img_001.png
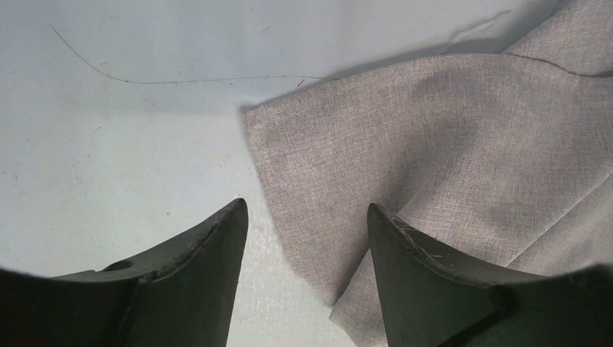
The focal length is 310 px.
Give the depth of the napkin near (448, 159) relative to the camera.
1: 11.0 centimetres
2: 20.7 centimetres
2
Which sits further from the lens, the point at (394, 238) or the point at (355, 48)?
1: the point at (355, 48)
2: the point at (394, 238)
1
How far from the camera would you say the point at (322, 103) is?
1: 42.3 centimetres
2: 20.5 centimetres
2
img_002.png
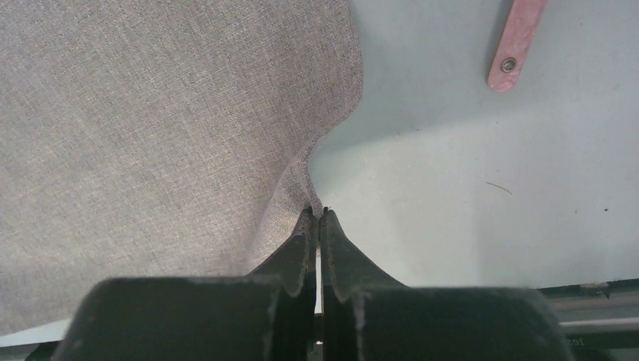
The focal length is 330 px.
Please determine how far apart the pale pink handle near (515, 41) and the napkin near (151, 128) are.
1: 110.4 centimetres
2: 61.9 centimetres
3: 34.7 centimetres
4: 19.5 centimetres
4
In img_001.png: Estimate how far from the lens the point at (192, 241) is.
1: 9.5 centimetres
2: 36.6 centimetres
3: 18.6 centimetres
1
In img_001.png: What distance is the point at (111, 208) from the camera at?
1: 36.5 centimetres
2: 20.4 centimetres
2
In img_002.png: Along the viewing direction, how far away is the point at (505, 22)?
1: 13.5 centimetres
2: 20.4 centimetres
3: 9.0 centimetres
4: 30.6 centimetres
1
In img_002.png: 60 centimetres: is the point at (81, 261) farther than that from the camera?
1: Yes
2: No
2
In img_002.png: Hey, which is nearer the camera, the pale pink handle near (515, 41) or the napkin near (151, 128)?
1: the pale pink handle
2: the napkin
1
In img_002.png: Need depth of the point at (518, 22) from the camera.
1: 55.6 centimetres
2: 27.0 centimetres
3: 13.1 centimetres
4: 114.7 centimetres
3
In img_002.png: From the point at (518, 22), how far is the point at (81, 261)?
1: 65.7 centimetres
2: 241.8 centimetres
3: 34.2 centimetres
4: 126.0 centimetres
3
